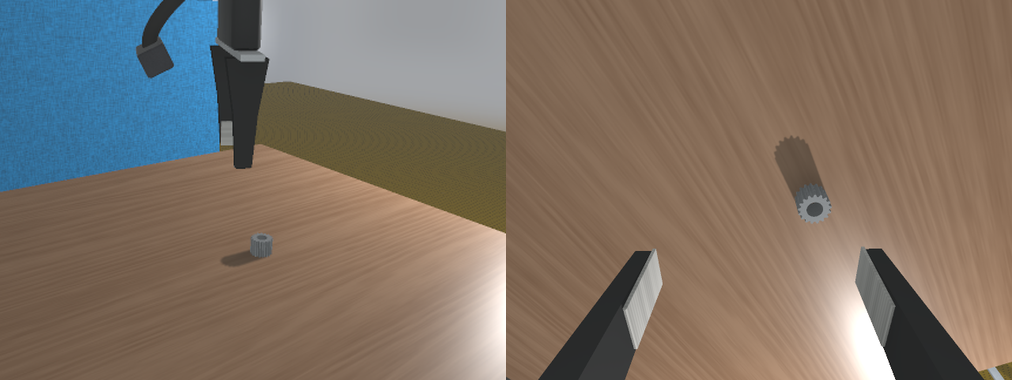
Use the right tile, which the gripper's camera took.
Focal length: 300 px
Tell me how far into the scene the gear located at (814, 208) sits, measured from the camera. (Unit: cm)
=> Approx. 24.8 cm
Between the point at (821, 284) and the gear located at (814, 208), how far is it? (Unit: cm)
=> Approx. 9.3 cm
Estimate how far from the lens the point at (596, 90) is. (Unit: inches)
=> Approx. 8.3 in
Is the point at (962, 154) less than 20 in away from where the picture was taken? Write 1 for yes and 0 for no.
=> 1
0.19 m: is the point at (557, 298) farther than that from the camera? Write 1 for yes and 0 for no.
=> 1
